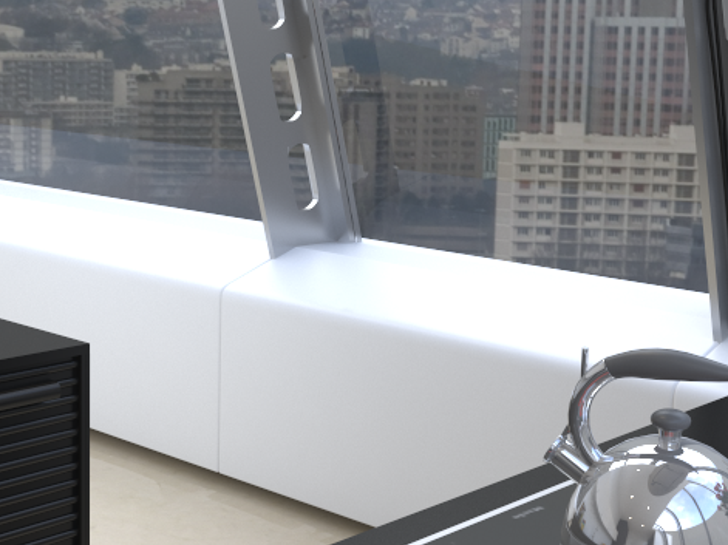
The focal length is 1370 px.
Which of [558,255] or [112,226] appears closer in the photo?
[558,255]

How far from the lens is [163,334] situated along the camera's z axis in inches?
172

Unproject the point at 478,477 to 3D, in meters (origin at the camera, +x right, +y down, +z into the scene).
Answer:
(0.29, 0.53, 3.56)

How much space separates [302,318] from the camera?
393 cm

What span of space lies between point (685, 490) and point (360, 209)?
120 inches

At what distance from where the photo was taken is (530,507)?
1644mm

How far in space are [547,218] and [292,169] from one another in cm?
101

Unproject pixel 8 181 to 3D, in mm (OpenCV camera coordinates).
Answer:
(-1502, -386, 5779)

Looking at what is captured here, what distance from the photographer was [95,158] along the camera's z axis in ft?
17.3

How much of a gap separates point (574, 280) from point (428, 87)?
0.70 m

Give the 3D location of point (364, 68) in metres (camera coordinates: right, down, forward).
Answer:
(0.00, -0.62, 4.14)

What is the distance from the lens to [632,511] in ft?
4.63

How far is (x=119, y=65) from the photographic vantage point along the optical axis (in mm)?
4951

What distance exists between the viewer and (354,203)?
4.40 meters

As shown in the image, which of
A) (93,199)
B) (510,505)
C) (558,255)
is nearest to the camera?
(510,505)

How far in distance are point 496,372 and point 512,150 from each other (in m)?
0.73

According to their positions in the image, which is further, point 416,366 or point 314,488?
point 314,488

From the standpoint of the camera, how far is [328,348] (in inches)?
153

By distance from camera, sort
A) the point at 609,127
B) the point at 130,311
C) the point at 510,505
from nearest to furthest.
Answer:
the point at 510,505
the point at 609,127
the point at 130,311

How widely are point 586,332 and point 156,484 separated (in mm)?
1559

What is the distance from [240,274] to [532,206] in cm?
94

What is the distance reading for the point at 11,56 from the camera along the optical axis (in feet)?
17.7
